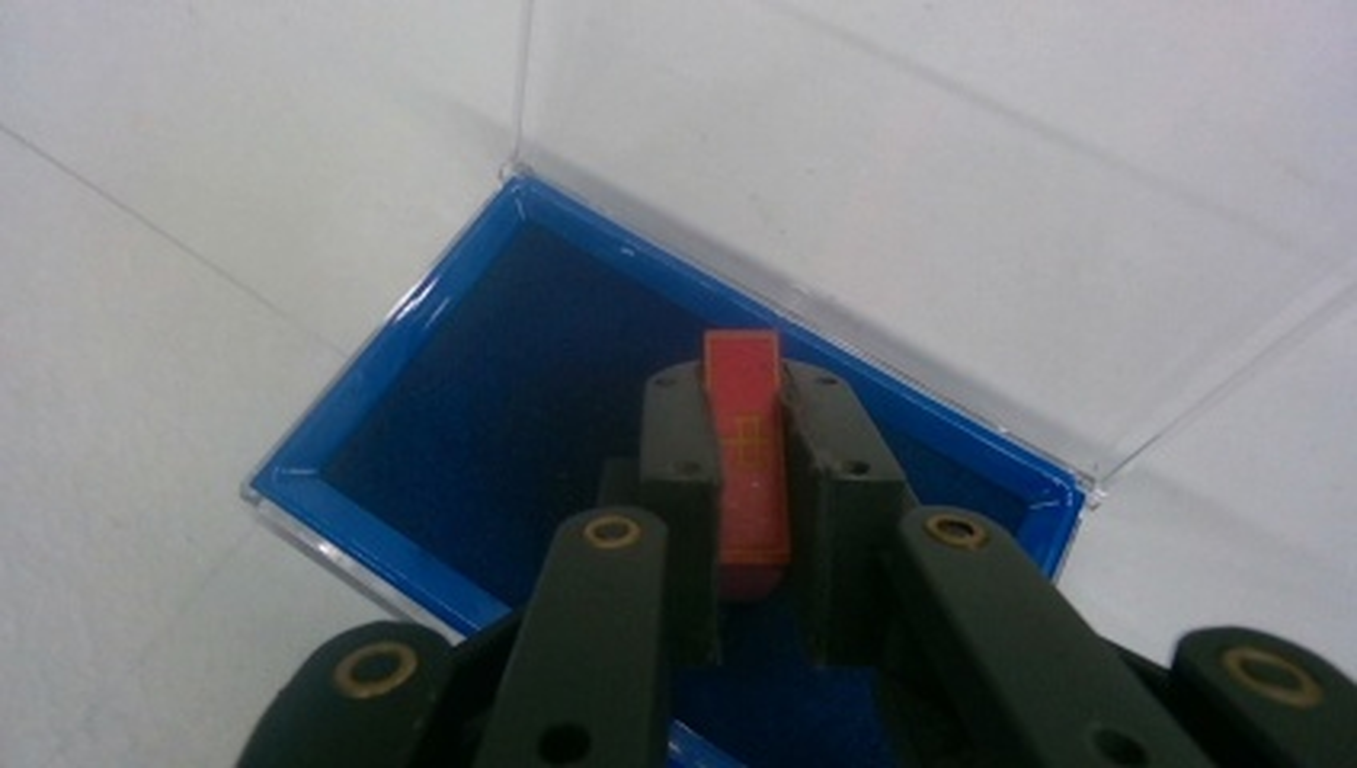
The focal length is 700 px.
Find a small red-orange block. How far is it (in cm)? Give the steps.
Pixel: (747, 465)
Opposite edges: (742, 329), (752, 595)
Span in the image = sqrt((752 - 742)^2 + (595 - 329)^2) = 266 px
Real span: about 3.9 cm
Distance from the camera = focal length * real span / span in the image = 700 * 3.9 / 266 = 10.3 cm
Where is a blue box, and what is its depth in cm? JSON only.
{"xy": [481, 385], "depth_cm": 13.4}
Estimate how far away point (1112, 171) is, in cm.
18.0
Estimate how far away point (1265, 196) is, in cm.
17.9
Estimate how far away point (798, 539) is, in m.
0.085
